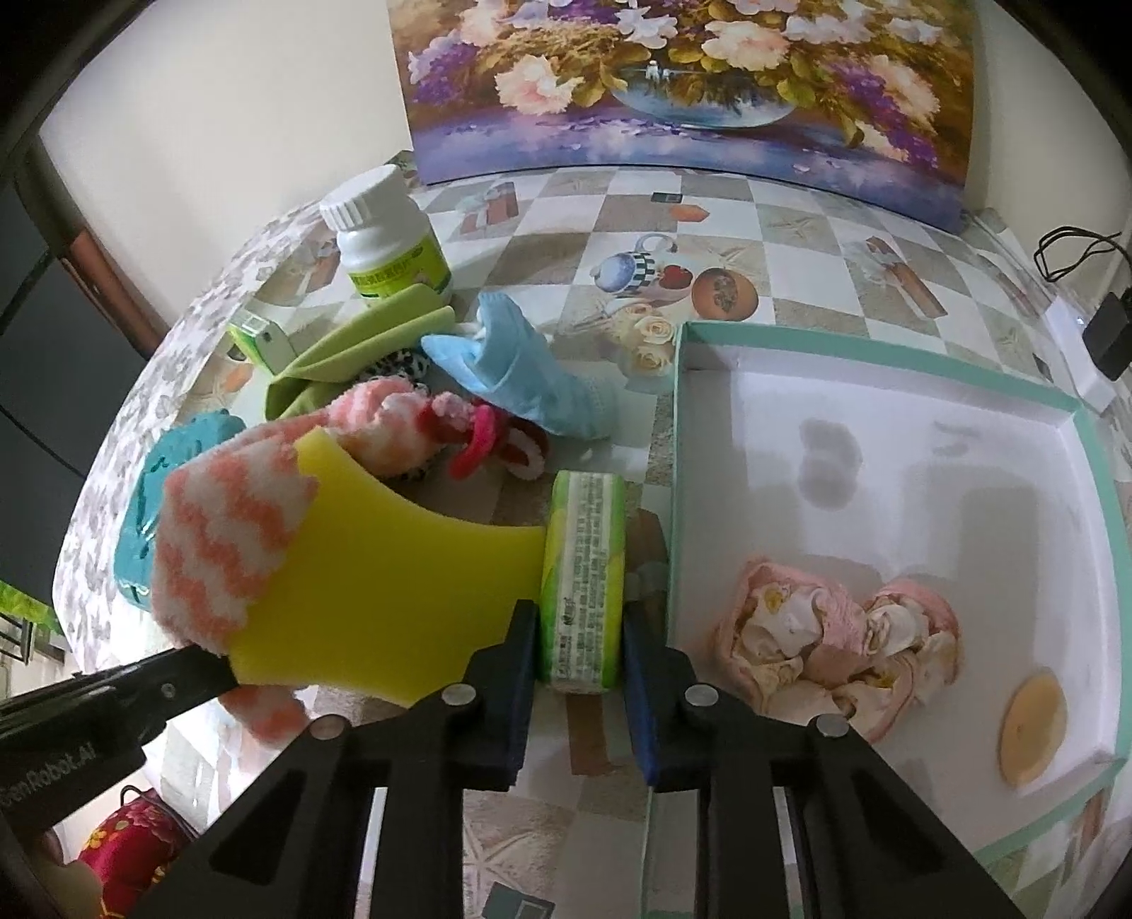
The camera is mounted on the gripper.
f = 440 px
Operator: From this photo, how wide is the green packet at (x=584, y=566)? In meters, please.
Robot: Around 0.022 m.
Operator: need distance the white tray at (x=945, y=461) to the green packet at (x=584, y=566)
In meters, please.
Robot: Around 0.189 m.
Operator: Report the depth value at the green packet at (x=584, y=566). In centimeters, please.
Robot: Around 11.6 cm.
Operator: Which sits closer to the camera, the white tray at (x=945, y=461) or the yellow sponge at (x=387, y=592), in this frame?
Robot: The yellow sponge.
